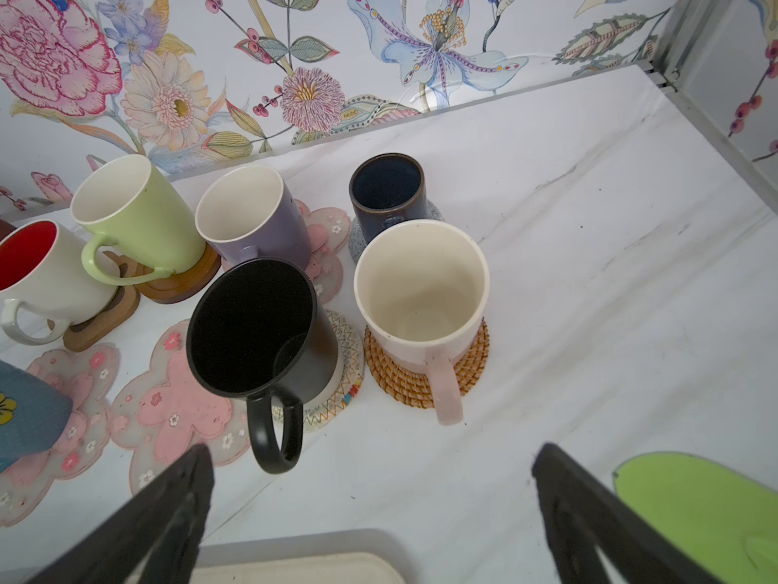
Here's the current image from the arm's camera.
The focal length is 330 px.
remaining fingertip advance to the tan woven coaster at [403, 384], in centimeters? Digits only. 14.3
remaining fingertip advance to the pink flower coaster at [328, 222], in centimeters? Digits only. 30.3
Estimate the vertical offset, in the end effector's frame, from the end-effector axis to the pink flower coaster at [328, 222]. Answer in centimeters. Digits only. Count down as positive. 3.1
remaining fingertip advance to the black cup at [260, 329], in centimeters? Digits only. 16.5
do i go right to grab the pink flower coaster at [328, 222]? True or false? False
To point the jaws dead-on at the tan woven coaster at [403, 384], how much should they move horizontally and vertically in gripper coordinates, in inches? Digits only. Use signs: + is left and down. -1.2, 4.3
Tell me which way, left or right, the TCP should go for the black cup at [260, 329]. left
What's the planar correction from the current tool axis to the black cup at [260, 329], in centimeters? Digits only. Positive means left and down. 8.9, 7.3
